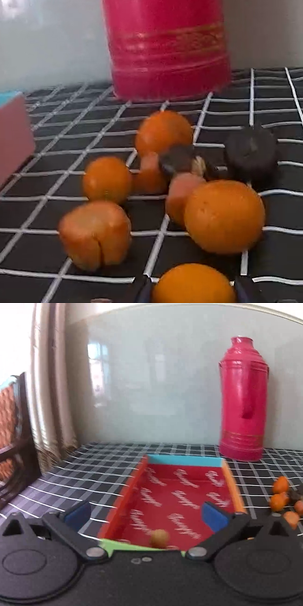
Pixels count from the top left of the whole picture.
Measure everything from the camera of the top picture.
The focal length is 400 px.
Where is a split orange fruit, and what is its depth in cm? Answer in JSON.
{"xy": [94, 234], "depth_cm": 18.8}
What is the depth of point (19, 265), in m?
0.201
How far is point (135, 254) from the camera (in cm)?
20.2
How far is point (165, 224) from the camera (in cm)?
22.3
